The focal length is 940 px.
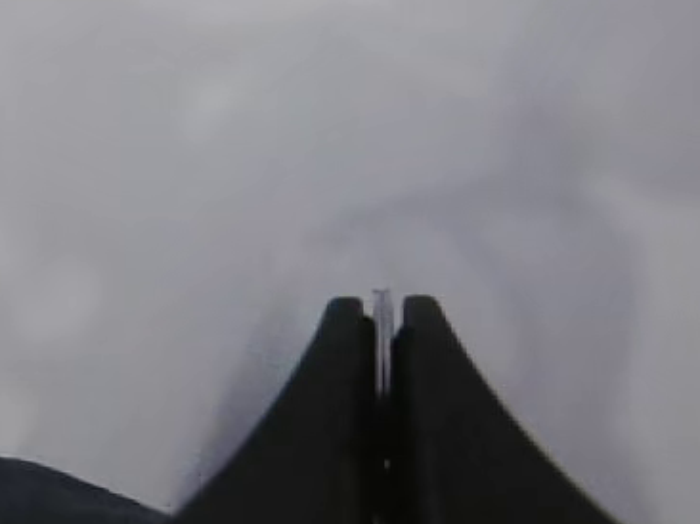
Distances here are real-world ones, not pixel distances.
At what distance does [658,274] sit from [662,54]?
0.185ft

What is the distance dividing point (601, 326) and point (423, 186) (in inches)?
2.47

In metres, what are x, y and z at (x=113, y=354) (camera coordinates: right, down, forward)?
(-0.074, 0.029, 0.303)

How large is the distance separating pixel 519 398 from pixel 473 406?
15.0 centimetres

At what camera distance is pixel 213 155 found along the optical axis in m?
0.298

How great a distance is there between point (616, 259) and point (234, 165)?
0.124 metres

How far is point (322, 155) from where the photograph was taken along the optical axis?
278 millimetres

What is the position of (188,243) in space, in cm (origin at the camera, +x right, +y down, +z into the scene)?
(-5.0, -0.6, 29.7)

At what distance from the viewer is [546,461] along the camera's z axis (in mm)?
83

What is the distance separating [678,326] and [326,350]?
142 millimetres

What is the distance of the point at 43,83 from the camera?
343mm

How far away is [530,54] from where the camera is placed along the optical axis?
0.250 m

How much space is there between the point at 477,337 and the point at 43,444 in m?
0.150

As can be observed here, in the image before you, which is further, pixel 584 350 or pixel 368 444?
pixel 584 350

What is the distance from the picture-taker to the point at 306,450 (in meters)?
0.085

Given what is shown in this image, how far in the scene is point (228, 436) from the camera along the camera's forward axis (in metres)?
0.277

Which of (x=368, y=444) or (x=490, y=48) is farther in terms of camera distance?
(x=490, y=48)

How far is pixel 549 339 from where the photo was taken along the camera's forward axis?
23.5 cm

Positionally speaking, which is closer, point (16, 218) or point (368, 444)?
point (368, 444)

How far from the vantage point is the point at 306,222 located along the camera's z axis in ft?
0.907

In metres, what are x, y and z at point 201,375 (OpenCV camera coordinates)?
(-0.044, 0.033, 0.285)

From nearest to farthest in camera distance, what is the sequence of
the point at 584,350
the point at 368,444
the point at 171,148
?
the point at 368,444, the point at 584,350, the point at 171,148

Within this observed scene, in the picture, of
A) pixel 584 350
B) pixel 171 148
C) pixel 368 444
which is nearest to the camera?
pixel 368 444
